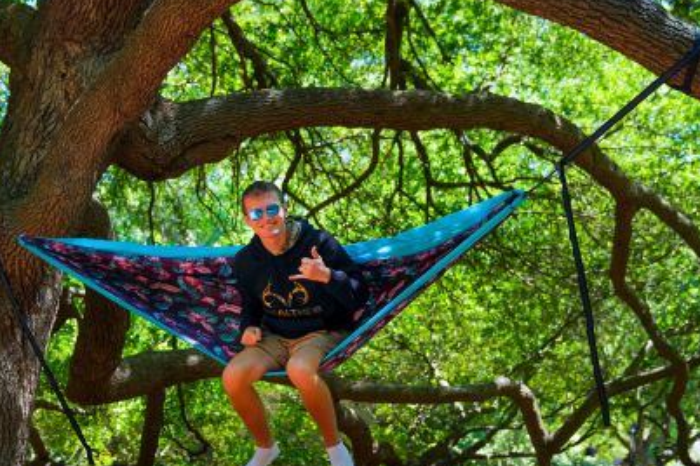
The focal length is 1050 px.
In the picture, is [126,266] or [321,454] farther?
[321,454]

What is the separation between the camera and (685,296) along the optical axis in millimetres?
10068

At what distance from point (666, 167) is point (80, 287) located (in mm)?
5513

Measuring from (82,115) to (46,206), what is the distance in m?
0.40

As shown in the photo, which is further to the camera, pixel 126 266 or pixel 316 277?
pixel 126 266

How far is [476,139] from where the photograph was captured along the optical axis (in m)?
8.88

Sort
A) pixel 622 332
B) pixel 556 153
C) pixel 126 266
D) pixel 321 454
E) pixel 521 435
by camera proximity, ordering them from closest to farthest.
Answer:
1. pixel 126 266
2. pixel 556 153
3. pixel 321 454
4. pixel 622 332
5. pixel 521 435

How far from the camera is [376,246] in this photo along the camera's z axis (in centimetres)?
419

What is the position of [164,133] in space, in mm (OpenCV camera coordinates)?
(-841, -455, 4717)

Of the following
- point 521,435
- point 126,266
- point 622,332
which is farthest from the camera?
point 521,435

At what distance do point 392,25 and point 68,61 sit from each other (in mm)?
2804

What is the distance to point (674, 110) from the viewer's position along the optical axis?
1076 centimetres

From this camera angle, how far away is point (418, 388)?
721 cm

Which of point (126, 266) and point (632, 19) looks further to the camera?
point (126, 266)

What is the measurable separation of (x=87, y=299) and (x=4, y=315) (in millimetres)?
1501

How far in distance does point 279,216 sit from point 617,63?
8666 mm

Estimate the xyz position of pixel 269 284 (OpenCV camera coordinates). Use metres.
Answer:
(-0.29, 0.19, 3.77)

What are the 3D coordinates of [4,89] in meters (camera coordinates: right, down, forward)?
(-3.23, -1.34, 9.63)

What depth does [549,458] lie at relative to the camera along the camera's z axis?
8.01 metres

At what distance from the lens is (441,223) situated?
4.11 m

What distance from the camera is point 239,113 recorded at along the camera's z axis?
4.81m

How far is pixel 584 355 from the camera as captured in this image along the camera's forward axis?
10.7 m

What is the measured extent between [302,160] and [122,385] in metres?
3.07
